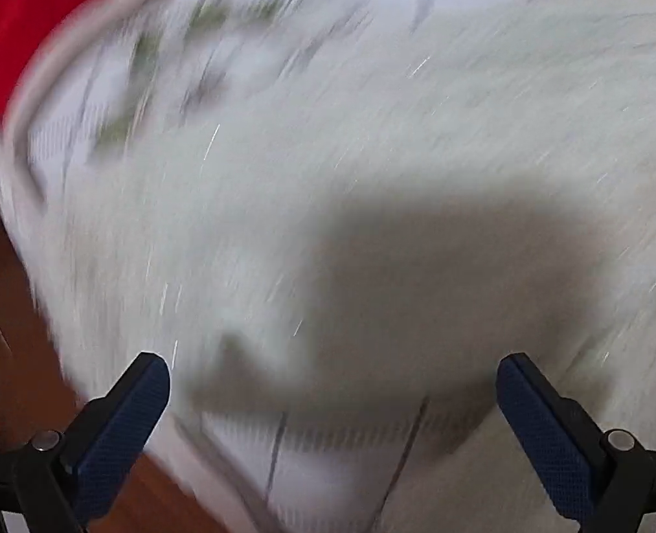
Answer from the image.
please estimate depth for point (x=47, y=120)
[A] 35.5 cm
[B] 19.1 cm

[B] 19.1 cm

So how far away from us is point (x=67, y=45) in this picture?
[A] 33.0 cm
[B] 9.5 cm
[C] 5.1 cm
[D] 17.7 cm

[D] 17.7 cm

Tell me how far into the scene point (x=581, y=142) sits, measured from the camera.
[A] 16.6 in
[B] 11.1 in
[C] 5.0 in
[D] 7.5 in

[C] 5.0 in

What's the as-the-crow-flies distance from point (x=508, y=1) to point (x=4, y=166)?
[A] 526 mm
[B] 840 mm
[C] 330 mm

[C] 330 mm

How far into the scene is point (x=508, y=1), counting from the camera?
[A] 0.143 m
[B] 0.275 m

[A] 0.143 m

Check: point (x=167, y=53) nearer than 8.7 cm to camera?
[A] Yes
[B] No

[B] No

